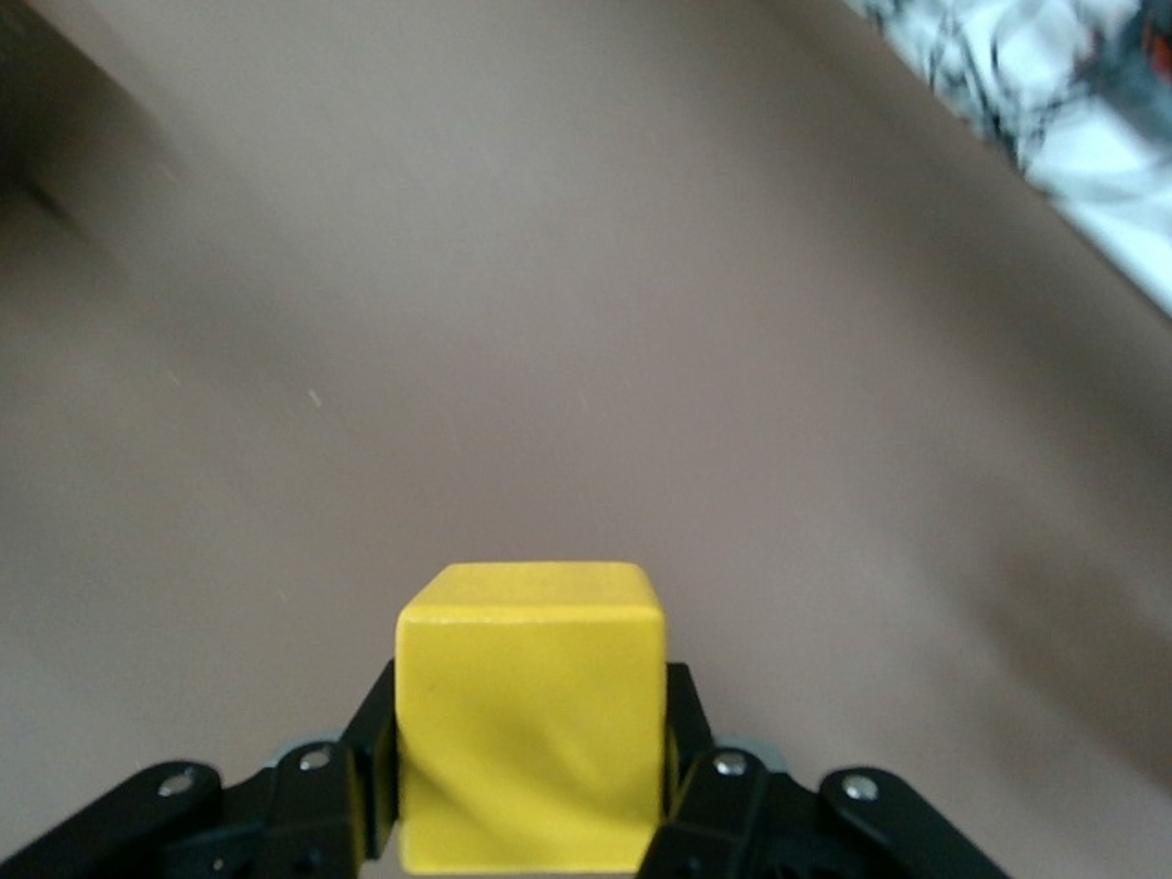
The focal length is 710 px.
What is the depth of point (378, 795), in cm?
12.7
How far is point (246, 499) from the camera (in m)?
0.512
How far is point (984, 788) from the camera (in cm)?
52.4
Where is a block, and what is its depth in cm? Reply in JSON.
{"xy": [531, 663], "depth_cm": 12.9}
